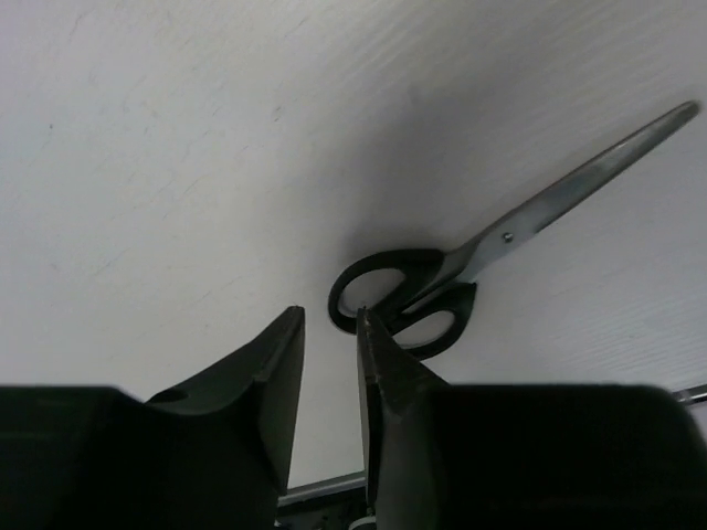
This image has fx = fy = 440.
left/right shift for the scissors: 4.6 cm right
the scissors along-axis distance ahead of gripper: 3.4 cm
